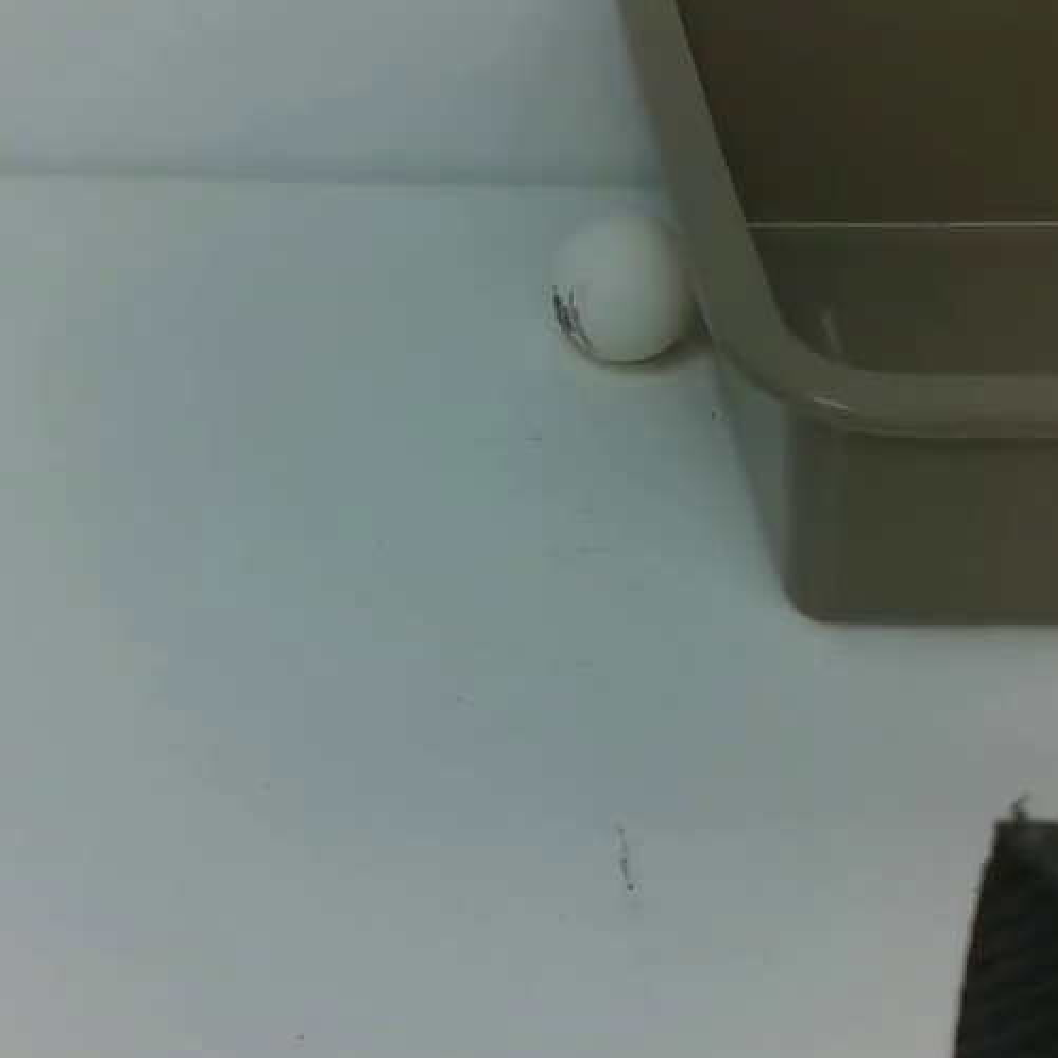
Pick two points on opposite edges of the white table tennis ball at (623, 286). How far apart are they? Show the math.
Actual span: about 4.0 cm
Edge pixels: (623, 213), (623, 362)
Span in the image = 362 - 213 = 149 px
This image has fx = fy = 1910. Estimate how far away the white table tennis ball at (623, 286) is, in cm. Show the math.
Depth = focal length * actual span / span in the image = 1910 * 4.0 / 149 = 51.3 cm
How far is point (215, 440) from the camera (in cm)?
49.4
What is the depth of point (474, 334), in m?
0.54
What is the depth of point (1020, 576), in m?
0.43
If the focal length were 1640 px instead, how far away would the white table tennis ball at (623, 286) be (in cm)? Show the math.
Depth = focal length * actual span / span in the image = 1640 * 4.0 / 149 = 44.0 cm
